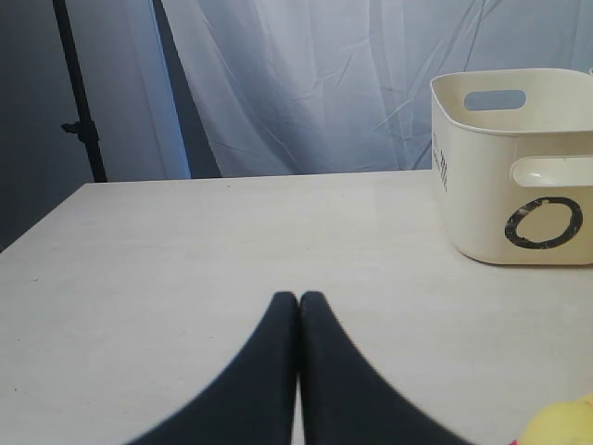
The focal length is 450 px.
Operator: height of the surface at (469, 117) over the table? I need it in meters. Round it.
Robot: It's 0.09 metres up.
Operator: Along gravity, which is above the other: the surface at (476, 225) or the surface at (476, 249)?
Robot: It's the surface at (476, 225).
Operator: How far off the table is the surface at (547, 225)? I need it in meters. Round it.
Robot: Its height is 0.05 metres.
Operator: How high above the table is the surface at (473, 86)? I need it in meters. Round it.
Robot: Its height is 0.13 metres.
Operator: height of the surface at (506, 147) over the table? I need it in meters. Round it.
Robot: Its height is 0.13 metres.
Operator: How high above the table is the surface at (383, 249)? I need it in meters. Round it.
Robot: Its height is 0.00 metres.
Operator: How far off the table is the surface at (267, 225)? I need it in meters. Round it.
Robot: It's 0.00 metres up.
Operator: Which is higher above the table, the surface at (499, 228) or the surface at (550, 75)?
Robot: It's the surface at (550, 75).
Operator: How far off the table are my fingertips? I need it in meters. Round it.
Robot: I'd estimate 0.20 metres.
